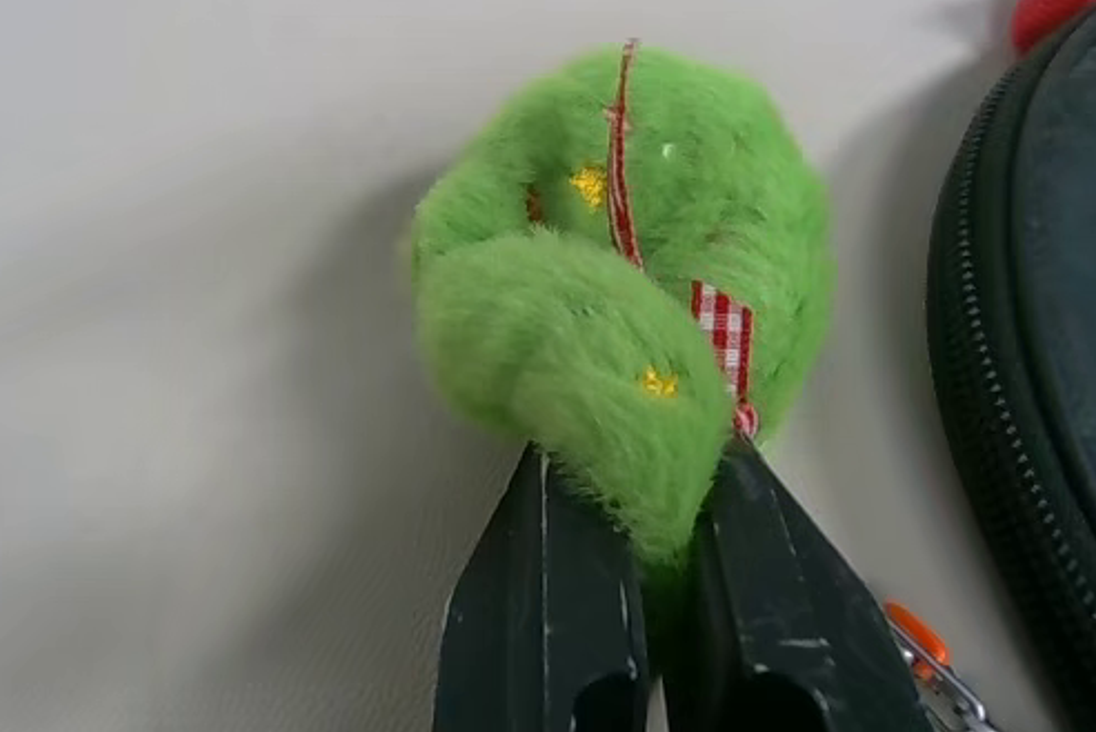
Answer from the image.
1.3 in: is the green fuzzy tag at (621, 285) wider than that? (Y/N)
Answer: Y
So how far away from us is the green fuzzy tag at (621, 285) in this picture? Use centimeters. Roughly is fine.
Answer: Approximately 8 cm.
